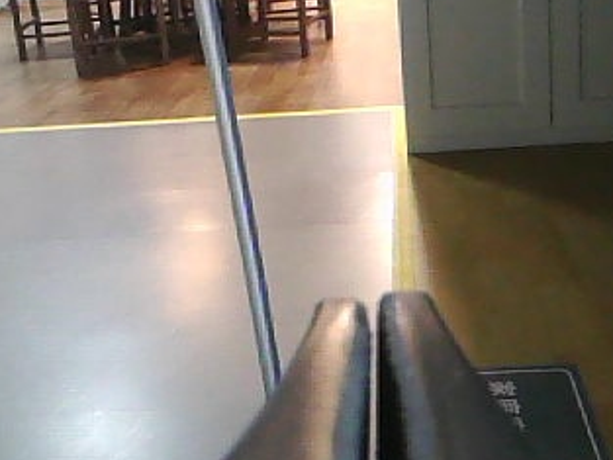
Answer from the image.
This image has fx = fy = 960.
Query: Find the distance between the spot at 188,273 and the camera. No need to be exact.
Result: 2.5 m.
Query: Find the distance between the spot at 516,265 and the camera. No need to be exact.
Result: 2.4 m.
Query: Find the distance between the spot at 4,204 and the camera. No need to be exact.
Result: 3.2 m.
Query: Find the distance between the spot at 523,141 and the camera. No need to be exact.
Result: 3.1 m.
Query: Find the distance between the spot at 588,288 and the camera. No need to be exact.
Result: 2.2 m.
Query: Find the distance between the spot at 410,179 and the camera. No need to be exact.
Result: 3.0 m.
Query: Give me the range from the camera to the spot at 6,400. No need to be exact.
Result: 2.1 m.
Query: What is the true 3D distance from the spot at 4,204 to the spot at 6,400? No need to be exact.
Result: 1.2 m.
